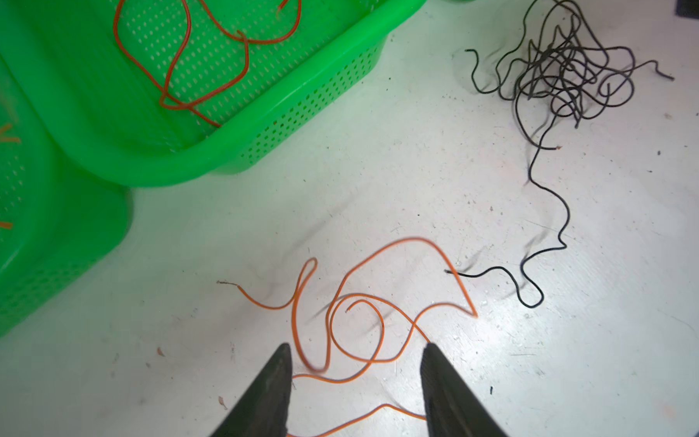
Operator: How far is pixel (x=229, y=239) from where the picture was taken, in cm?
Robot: I'd say 23.0 centimeters.
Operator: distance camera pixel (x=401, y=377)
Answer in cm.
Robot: Depth: 21.0 centimeters.
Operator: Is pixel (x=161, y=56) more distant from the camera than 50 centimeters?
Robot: No
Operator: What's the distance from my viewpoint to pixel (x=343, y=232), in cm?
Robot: 22.9 centimeters from the camera.
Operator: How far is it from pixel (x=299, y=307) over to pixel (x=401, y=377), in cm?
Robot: About 9.8 centimeters, straight-line.
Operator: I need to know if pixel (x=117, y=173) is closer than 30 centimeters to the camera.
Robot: Yes
